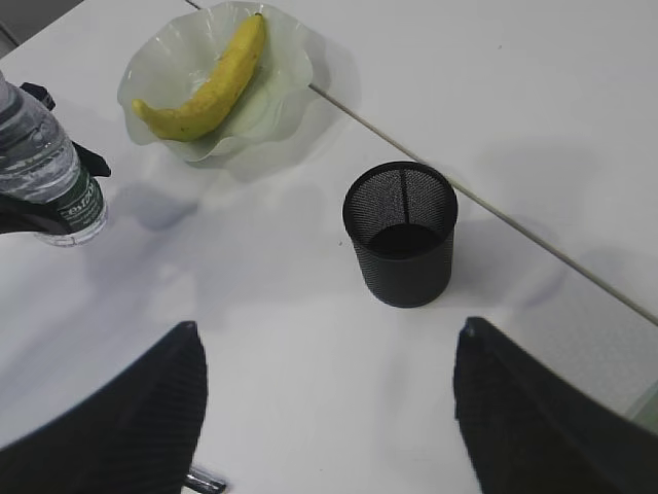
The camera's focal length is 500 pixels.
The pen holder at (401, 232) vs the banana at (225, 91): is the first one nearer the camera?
Yes.
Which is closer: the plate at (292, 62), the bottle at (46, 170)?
The bottle.
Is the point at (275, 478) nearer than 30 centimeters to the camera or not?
No.
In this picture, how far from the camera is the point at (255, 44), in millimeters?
Around 574 millimeters.
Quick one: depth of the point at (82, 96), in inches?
Around 26.1 inches.
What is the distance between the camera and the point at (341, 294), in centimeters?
Around 45.3 centimeters.
